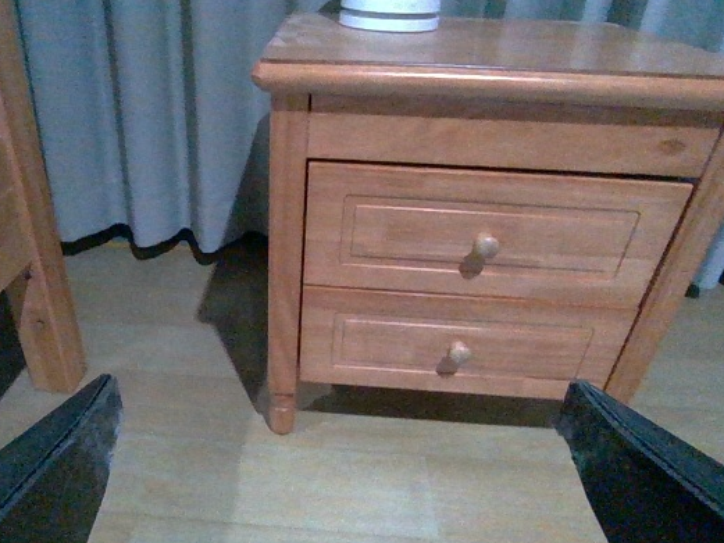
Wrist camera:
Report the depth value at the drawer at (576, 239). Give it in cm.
54.0 cm
